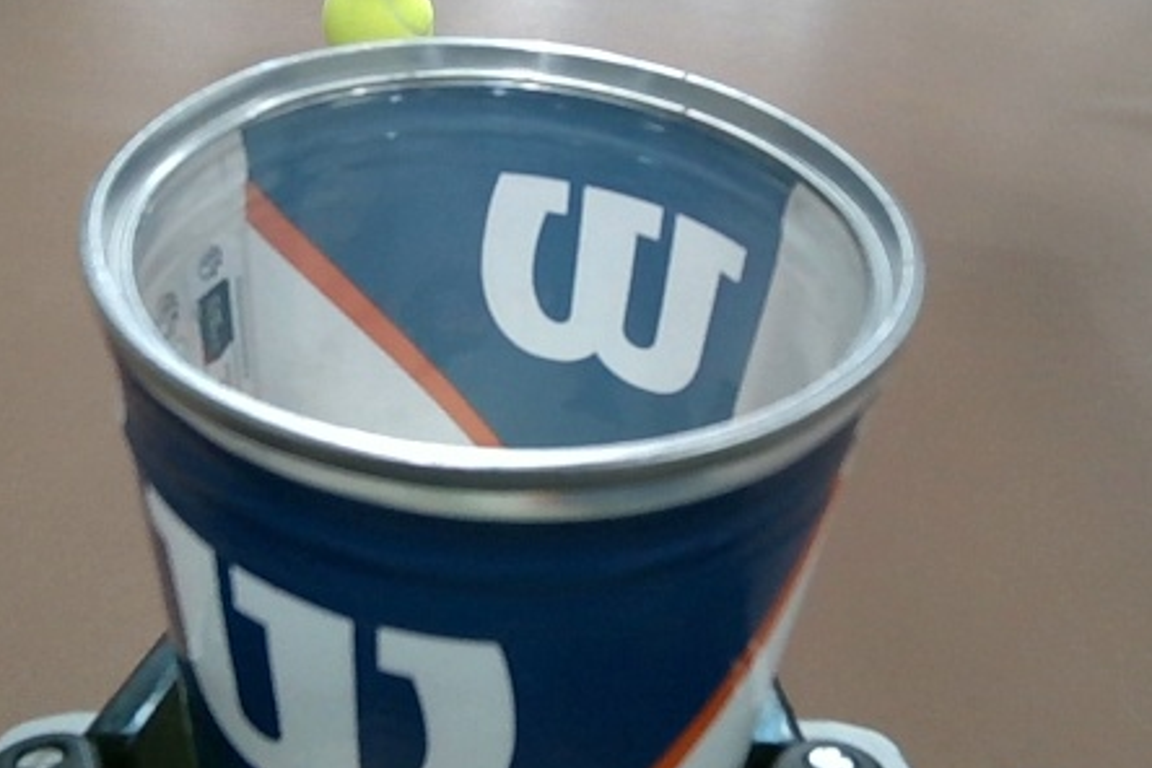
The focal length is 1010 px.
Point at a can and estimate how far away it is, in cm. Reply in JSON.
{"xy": [504, 336], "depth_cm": 14.4}
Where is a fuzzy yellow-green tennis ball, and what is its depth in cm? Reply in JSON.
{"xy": [377, 3], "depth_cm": 55.7}
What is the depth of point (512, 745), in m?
0.093
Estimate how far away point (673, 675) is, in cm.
9.4
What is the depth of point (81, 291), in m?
0.416
